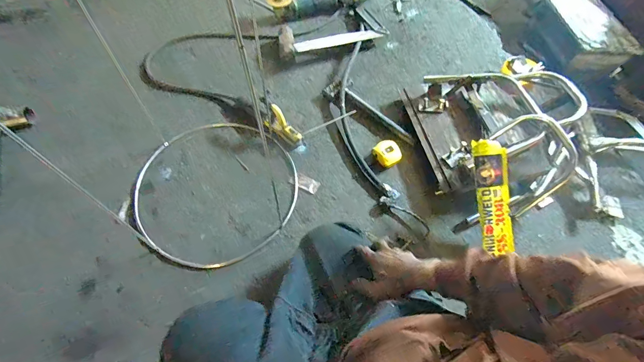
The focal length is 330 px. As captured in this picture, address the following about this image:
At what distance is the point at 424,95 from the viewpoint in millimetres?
992

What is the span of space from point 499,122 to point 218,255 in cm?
84.0

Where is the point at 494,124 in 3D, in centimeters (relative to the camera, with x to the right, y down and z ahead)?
(47.4, -15.5, 91.8)

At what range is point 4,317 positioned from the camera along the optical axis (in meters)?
0.712

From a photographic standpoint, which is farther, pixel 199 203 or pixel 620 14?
pixel 620 14

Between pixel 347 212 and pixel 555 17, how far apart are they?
1041 millimetres

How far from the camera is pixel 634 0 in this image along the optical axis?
1.217m

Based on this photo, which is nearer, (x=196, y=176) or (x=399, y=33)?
(x=196, y=176)

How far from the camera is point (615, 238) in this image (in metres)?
0.846

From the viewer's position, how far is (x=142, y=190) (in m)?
0.860

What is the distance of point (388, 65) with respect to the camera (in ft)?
3.718

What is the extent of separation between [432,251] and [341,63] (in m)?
0.680

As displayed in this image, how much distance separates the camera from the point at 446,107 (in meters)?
0.967

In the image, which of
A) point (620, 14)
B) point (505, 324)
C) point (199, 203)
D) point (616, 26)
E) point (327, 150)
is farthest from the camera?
point (620, 14)

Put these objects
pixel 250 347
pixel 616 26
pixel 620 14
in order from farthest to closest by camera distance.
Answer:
1. pixel 620 14
2. pixel 616 26
3. pixel 250 347

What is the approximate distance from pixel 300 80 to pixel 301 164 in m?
0.320

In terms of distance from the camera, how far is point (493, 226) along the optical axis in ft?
2.545

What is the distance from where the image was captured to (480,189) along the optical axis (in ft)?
2.546

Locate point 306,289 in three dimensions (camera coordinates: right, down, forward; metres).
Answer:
(-0.027, 0.191, 0.589)

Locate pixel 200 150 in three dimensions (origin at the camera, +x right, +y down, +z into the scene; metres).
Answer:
(-0.343, -0.087, 0.942)

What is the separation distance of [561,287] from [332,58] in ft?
3.162

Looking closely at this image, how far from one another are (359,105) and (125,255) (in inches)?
28.90

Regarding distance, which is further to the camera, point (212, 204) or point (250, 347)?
point (212, 204)
